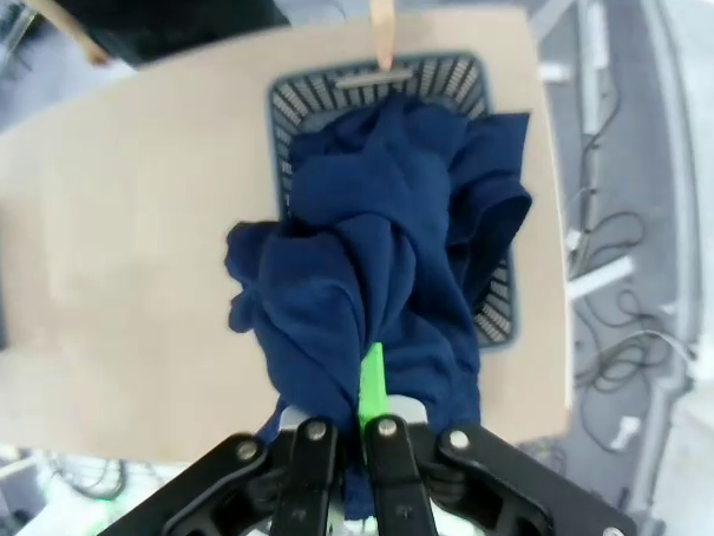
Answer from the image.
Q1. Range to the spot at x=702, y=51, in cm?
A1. ~102.5 centimetres

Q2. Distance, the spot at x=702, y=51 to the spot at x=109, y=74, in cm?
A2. ~224.0 centimetres

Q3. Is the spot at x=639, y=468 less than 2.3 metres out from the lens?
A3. yes

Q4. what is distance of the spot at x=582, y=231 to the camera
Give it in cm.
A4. ~135.2 centimetres

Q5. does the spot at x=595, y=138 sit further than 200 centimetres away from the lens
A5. no

